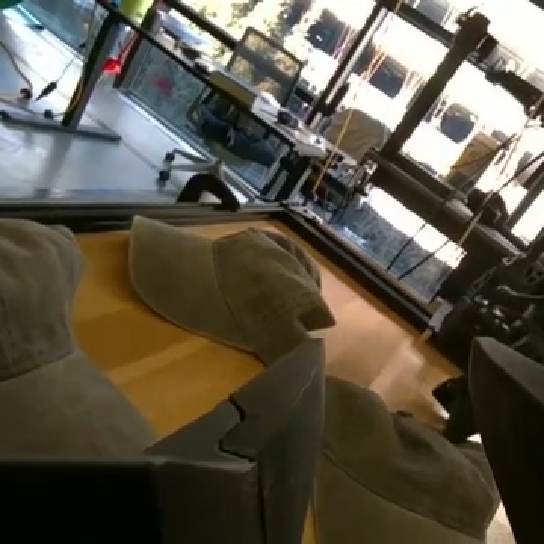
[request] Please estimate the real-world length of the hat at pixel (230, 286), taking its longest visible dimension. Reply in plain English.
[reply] around 20 centimeters
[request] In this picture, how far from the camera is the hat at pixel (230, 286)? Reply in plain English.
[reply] The camera is 45 centimeters from the hat at pixel (230, 286).
